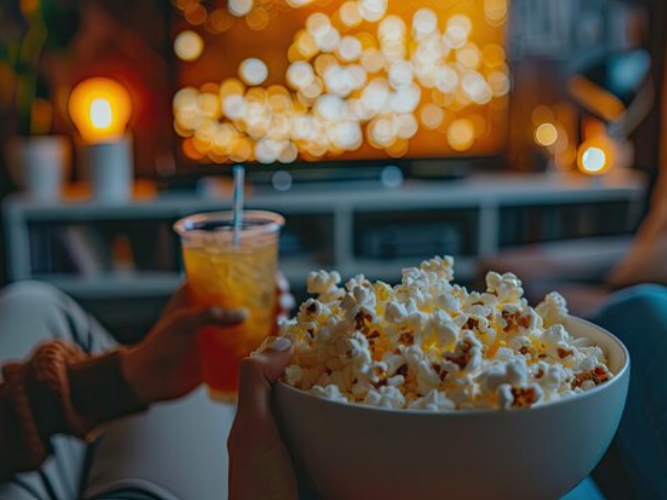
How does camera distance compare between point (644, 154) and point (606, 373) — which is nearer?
point (606, 373)

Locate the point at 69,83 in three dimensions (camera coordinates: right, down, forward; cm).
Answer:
(-89, -56, 287)

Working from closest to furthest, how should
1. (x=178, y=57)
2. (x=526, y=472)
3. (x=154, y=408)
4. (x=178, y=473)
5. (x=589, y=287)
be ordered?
(x=526, y=472) → (x=178, y=473) → (x=154, y=408) → (x=589, y=287) → (x=178, y=57)

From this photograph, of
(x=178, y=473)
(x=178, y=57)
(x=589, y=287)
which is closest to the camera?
(x=178, y=473)

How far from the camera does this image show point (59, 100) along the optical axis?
2878mm

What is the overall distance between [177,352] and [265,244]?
159 millimetres

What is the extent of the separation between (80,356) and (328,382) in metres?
0.52

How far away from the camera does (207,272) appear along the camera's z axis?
97cm

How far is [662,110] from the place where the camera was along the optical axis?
3074 millimetres

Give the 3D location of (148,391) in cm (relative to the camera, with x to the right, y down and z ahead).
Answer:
(-21, 16, 96)

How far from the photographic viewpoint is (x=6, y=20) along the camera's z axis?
277 cm

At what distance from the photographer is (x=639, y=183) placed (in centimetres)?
289

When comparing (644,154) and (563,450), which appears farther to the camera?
(644,154)

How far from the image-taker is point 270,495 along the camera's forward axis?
57 cm

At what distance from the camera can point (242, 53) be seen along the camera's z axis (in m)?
2.70

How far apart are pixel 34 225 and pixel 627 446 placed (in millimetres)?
2171

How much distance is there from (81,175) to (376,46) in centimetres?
111

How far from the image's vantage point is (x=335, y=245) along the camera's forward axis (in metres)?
2.73

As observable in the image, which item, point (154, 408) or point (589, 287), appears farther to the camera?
point (589, 287)

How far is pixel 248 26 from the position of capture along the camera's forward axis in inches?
106

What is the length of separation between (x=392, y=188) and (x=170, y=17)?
2.94 ft

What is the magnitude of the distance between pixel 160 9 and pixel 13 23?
476mm

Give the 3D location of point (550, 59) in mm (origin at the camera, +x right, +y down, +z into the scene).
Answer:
(802, -705, 3161)
